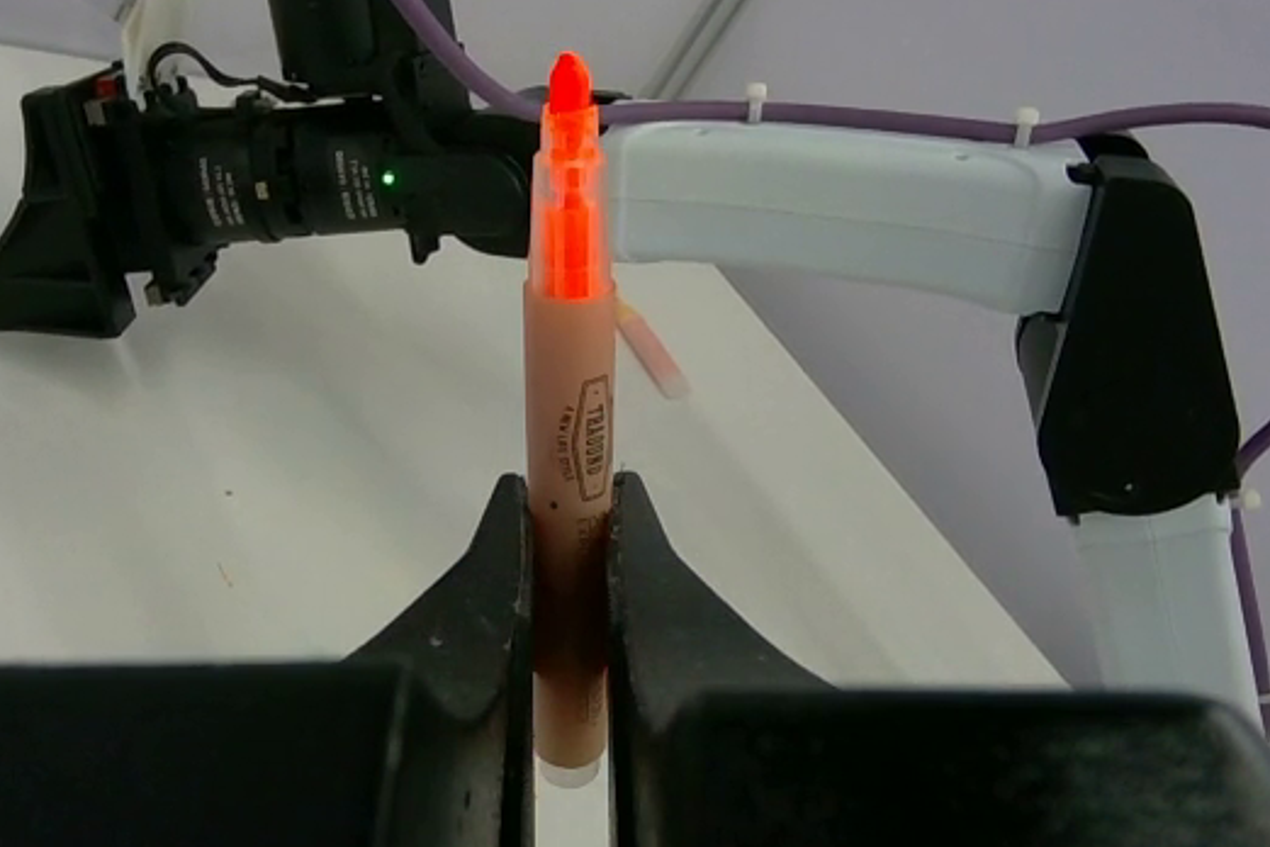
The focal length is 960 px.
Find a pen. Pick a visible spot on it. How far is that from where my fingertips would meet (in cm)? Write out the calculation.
Where the fingertips would meet: pixel (572, 497), depth: about 14.9 cm
Pen: pixel (572, 300), depth: about 10.6 cm
Forward = object depth - fingertip depth = 10.6 - 14.9 = -4.3 cm
Right of the fingertips: about 0.1 cm
Down from the fingertips: about -2.7 cm
Total distance = sqrt(forward^2 + right^2 + down^2) = sqrt((-4.3)^2 + 0.1^2 + (-2.7)^2) = 5.1 cm
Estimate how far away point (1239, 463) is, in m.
0.323
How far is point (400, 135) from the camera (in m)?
0.375
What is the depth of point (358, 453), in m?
0.505
